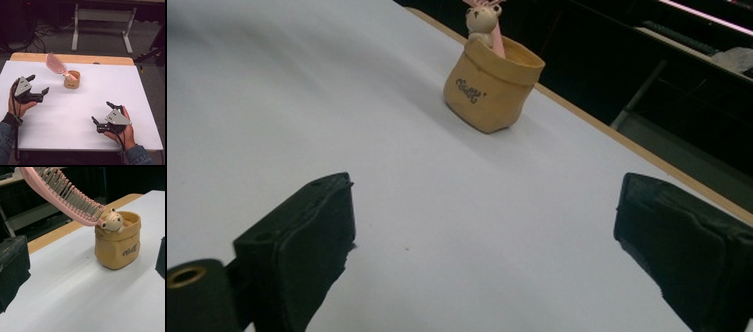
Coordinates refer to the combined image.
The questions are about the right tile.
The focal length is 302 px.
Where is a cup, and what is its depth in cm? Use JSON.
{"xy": [492, 85], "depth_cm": 27.6}
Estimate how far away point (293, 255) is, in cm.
6.0
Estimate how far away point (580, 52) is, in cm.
171.9
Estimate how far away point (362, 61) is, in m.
0.344
